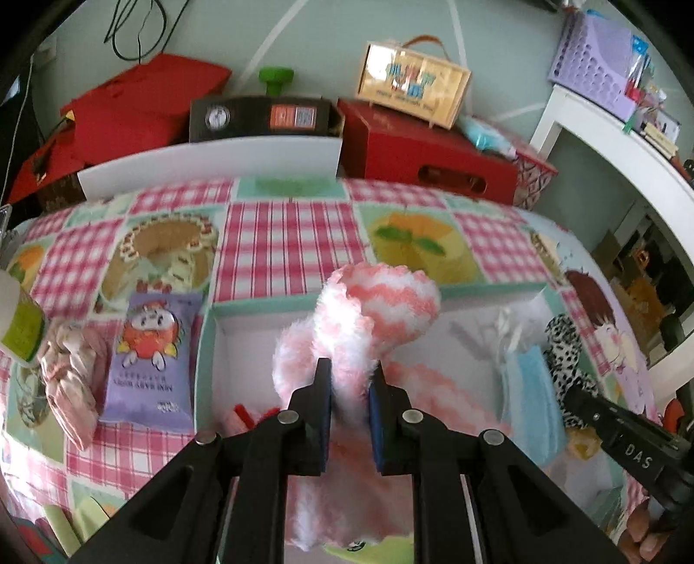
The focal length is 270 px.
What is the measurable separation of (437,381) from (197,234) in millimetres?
220

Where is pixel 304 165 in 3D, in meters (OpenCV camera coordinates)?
(-0.053, -0.170, 0.308)

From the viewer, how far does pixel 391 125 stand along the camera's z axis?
36.2 centimetres

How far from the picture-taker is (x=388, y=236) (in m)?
0.24

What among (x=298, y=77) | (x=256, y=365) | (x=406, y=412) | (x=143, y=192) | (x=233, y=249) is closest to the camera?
(x=406, y=412)

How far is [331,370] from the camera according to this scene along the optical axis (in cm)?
10.9

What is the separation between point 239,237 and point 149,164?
210mm

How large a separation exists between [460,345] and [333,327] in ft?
0.38

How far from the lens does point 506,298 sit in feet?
0.68

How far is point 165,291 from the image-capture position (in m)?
0.17

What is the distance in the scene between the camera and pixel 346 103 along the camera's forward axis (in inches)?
16.50

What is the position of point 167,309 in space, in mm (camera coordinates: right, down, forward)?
(-116, 7, 145)

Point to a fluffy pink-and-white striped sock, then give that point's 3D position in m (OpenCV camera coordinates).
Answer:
(372, 313), at (0.012, 0.006, 0.115)

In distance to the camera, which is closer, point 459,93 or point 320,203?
point 320,203

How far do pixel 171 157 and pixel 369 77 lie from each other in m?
0.38

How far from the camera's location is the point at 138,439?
10.6 centimetres

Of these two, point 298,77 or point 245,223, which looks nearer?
point 245,223

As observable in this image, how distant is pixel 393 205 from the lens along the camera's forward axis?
0.894 ft
